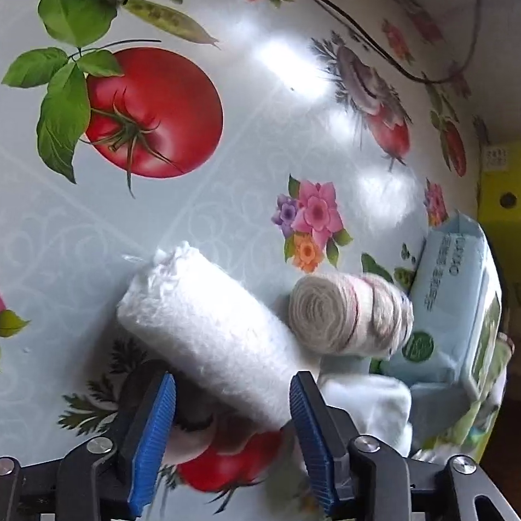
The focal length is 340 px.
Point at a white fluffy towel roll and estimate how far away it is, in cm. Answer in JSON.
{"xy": [184, 306], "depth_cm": 11.8}
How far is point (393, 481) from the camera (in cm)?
5.9
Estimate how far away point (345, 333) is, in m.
0.148
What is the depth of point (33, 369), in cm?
11.6
